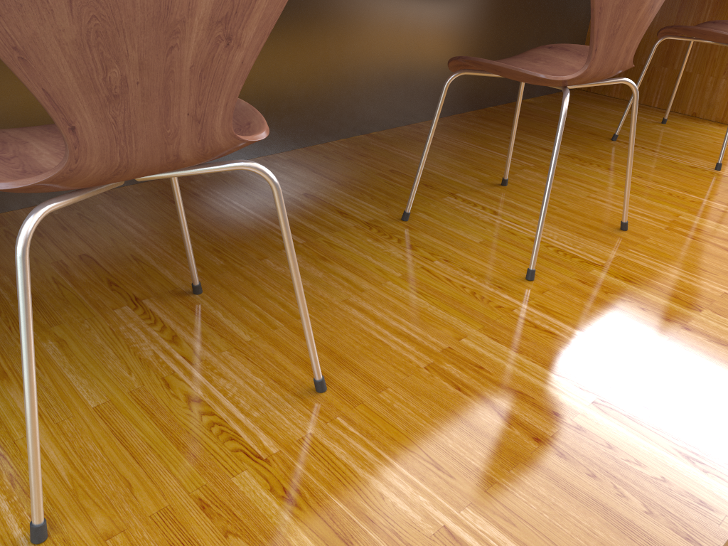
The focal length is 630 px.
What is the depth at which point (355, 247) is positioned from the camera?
139 cm

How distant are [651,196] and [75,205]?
152 cm

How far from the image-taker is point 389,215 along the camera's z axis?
1553mm

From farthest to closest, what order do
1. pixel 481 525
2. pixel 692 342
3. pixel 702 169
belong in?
pixel 702 169 → pixel 692 342 → pixel 481 525

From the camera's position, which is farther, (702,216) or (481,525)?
(702,216)

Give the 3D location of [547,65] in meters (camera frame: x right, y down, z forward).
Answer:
(0.41, -0.47, 1.42)

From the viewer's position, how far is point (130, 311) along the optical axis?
1.12m

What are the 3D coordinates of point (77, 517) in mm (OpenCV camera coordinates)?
(-335, 285, 736)

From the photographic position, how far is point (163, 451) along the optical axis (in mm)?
834

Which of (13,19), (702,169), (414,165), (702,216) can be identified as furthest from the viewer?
(702,169)

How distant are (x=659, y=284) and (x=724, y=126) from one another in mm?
1561

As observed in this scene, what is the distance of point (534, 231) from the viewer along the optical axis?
152cm

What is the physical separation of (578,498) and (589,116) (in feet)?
6.72

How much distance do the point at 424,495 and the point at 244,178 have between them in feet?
3.73

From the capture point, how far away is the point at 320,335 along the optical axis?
42.8 inches

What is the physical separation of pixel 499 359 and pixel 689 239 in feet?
2.52

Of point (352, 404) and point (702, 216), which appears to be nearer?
point (352, 404)

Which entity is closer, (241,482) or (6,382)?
(241,482)

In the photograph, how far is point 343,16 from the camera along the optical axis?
73.7 inches

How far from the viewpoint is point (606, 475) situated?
842 millimetres

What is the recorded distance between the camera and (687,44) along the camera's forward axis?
8.39 feet

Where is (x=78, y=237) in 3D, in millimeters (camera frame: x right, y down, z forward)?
(-610, -75, 1348)

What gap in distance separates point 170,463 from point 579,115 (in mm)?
2223
